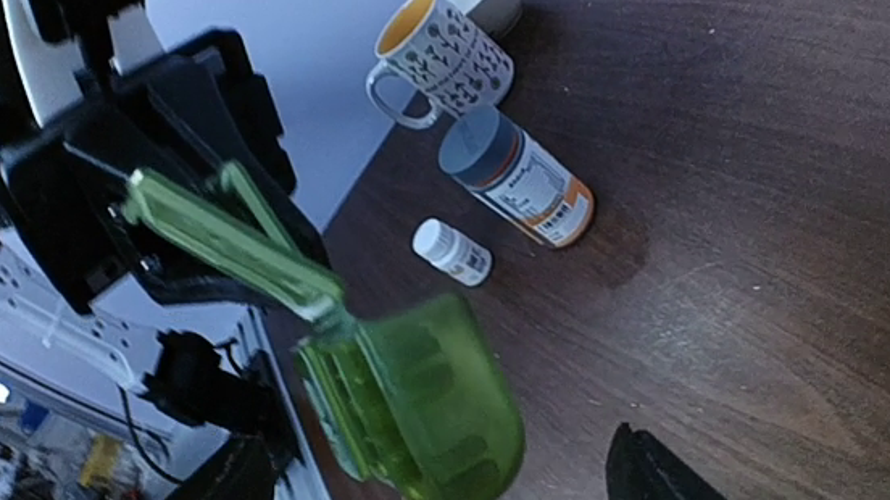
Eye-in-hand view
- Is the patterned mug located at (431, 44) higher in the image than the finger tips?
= yes
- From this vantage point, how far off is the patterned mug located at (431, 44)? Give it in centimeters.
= 49.2
